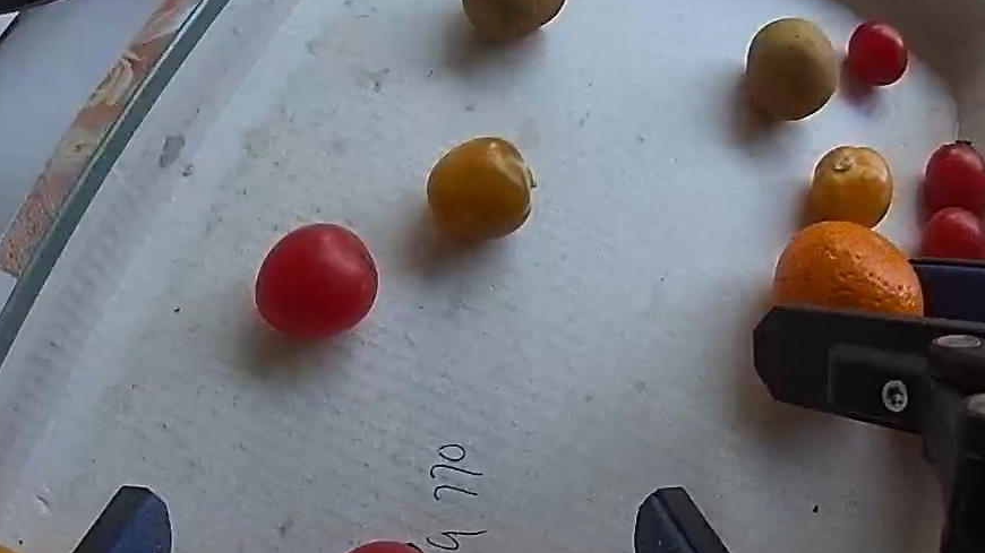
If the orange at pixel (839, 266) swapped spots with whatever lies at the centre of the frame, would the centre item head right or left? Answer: Right.
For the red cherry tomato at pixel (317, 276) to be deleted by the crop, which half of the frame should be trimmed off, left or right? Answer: Left.
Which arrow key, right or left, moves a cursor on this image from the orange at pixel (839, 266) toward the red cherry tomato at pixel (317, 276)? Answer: Left.
